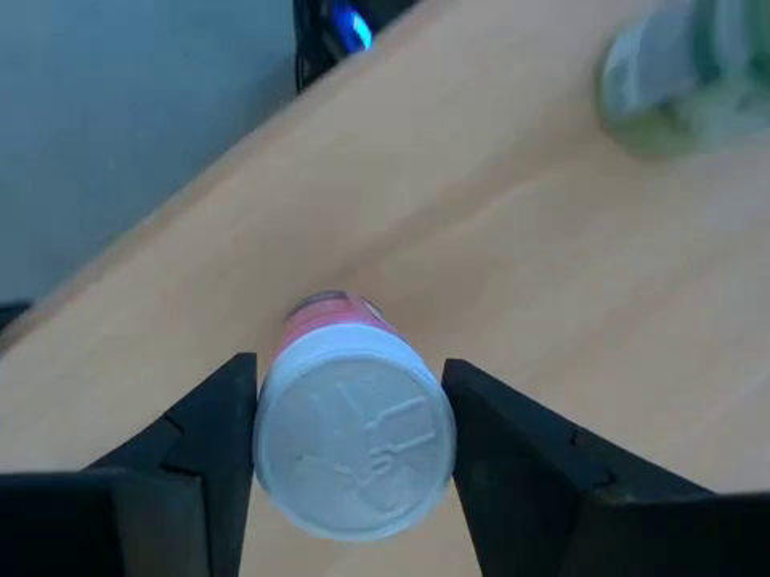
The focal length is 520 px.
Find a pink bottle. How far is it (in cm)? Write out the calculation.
Location: (347, 425)
Edges: (322, 535), (391, 327)
Apparent size = sqrt((391 - 322)**2 + (535 - 327)**2) = 219 px
Actual size ~ 4.1 cm
Distance from the camera = focal length * actual size / apparent size = 520 * 4.1 / 219 = 9.7 cm
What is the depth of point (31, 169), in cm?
102.6
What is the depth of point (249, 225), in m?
0.178
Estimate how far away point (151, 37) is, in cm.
101.3
